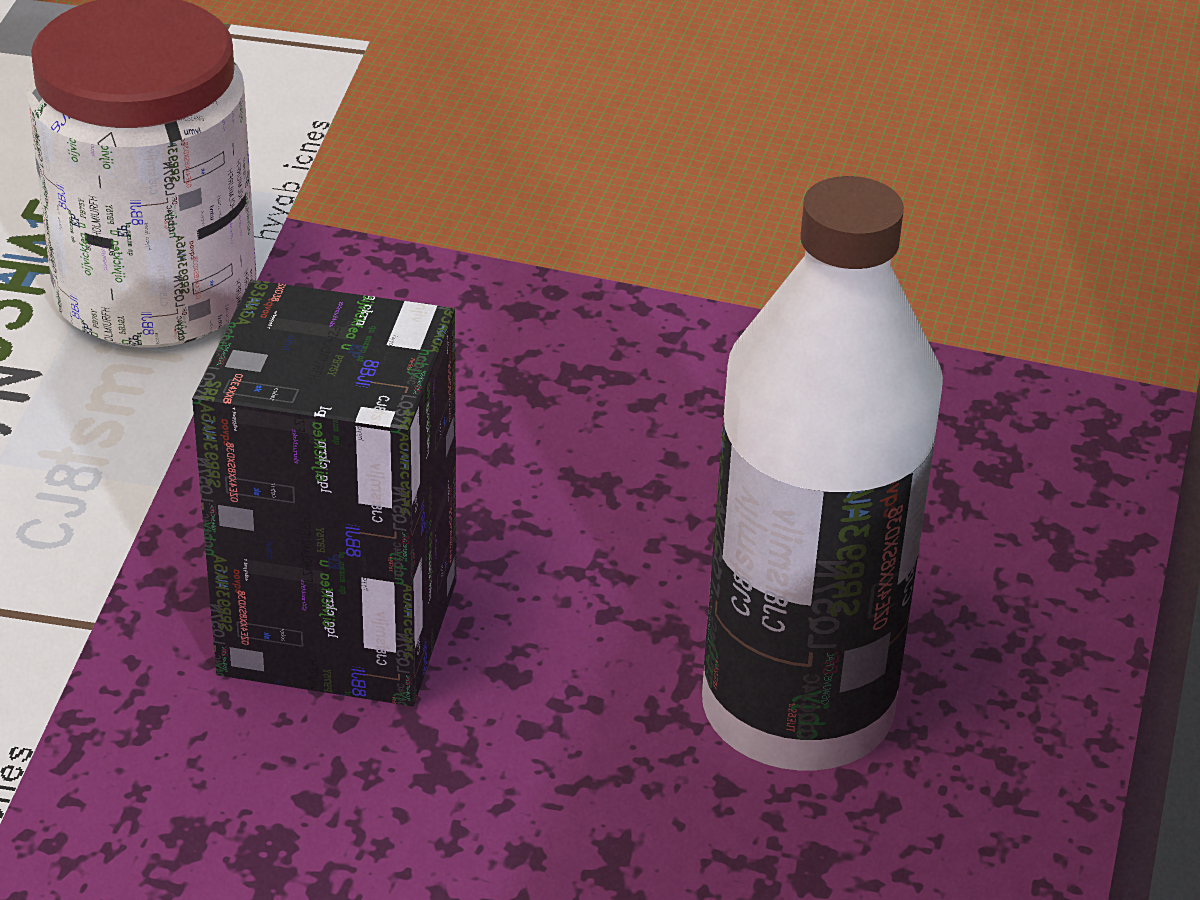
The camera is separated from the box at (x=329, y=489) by 34.1 inches.
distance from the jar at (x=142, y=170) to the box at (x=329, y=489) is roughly 8.1 inches
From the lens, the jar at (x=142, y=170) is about 39.8 inches away.
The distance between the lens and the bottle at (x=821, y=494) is 32.5 inches.
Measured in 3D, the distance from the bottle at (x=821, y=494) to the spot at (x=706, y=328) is 10.9 inches.
